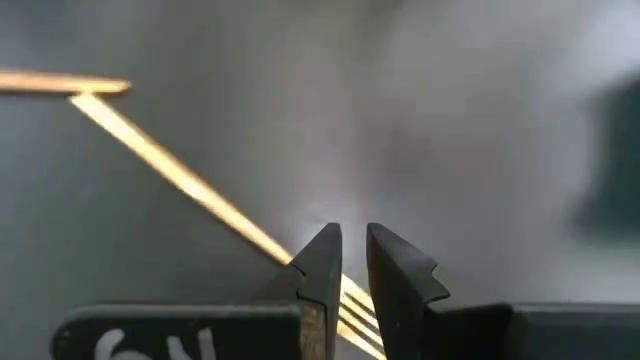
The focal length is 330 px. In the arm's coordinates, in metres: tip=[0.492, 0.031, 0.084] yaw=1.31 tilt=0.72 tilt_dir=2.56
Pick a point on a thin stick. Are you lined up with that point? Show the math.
Thin stick: at (16, 80)
Spot straight below the gripper: (306, 256)
Error right in the picture ≈ -0.155 m
Error up in the picture ≈ 0.085 m
Picture right, in the arm's axes = (cos(yaw), sin(yaw)) = (cos(1.31), sin(1.31)) = (0.258, 0.966)
Picture up, in the arm's axes = (-sin(yaw), cos(yaw)) = (-0.966, 0.258)
Move = error right × picture right + error up × picture up = -0.155 × (0.258, 0.966) + 0.085 × (-0.966, 0.258) = (-0.122, -0.128) m
Target = tip + move = (0.492, 0.031) + (-0.122, -0.128) = (0.370, -0.097) m
Distance to move = √((-0.122)² + (-0.128)²) = 0.177 m
Lined up (within 0.02 m)? 0.177 ≥ 0.02, so no
